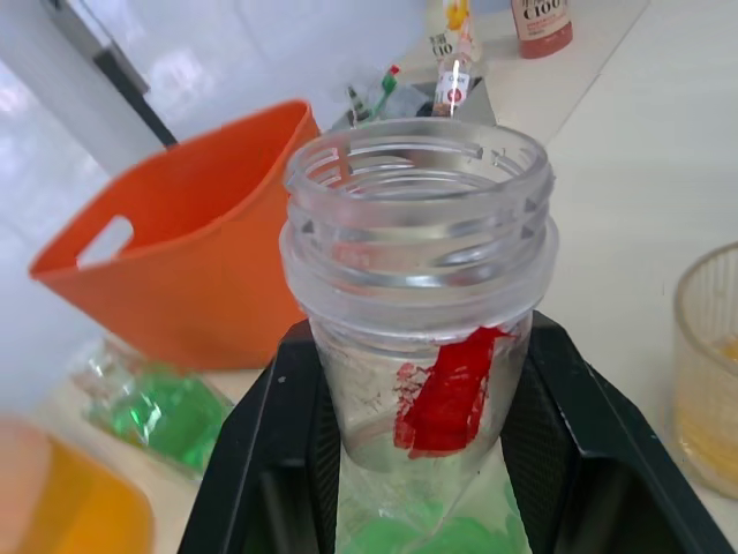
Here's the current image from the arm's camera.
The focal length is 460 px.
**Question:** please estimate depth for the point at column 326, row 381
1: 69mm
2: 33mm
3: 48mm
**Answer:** 1: 69mm

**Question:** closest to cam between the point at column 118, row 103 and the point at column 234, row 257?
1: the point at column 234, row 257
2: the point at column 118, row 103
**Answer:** 1: the point at column 234, row 257

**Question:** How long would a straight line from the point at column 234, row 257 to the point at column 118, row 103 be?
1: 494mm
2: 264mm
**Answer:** 1: 494mm

